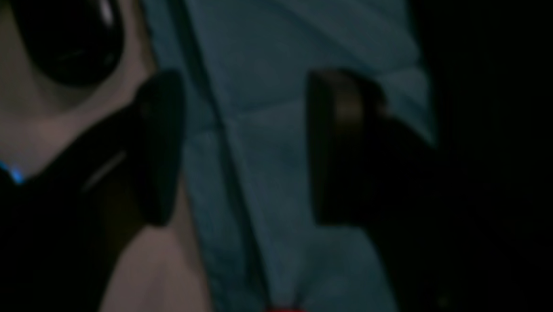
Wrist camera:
Give the 3D distance separating point <172, 285> and point <231, 244>. Use a full sentence. From point <172, 285> to point <231, 244> it is 4.9cm.
What is the depth value of point <172, 285>? Use a full sentence. Along the camera's viewing axis, point <172, 285> is 24.6cm out.
what is distance of point <242, 98> to the camera
Use a full sentence. In camera coordinates, point <242, 98> has a depth of 22.9cm.
Estimate the camera's range to point <231, 244>. Use a full sentence. From the lens, point <231, 244> is about 24.0cm away.
